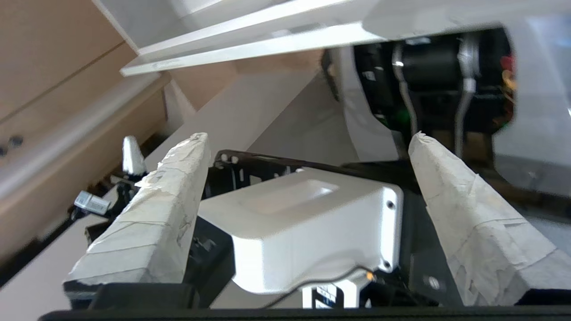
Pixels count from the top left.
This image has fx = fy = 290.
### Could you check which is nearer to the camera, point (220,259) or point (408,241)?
Point (220,259).

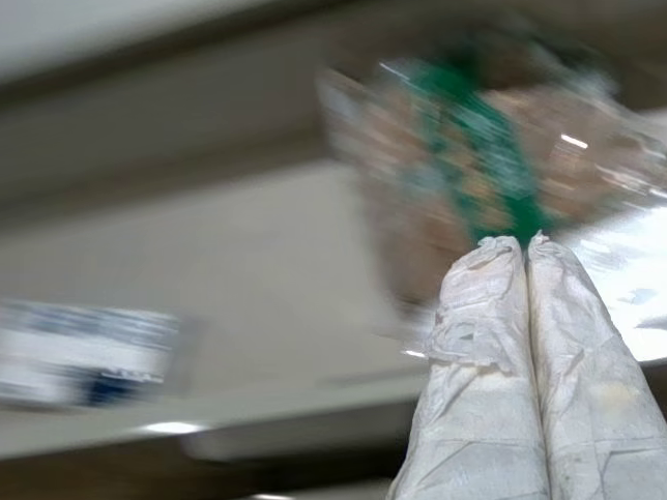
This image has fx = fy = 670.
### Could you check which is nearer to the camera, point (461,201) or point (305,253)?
Point (461,201).

